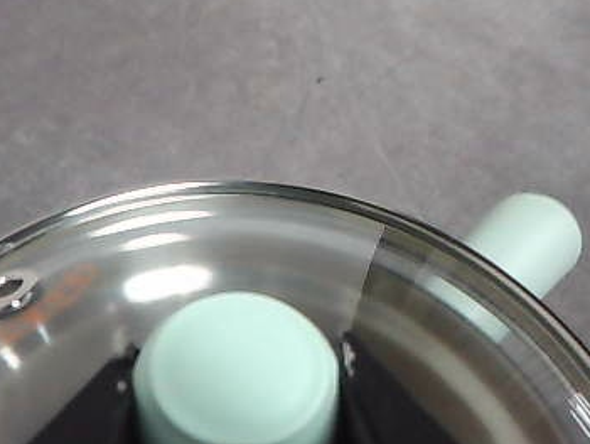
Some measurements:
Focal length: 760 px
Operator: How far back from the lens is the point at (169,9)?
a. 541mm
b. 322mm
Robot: a.
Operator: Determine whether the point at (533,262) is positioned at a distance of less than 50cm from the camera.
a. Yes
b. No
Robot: a.
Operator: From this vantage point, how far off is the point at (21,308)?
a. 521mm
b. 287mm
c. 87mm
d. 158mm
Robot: d.
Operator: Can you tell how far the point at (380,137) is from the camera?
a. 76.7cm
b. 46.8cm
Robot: b.
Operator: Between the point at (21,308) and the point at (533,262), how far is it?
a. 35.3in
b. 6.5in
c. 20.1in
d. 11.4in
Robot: b.
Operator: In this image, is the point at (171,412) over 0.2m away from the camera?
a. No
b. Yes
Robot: a.
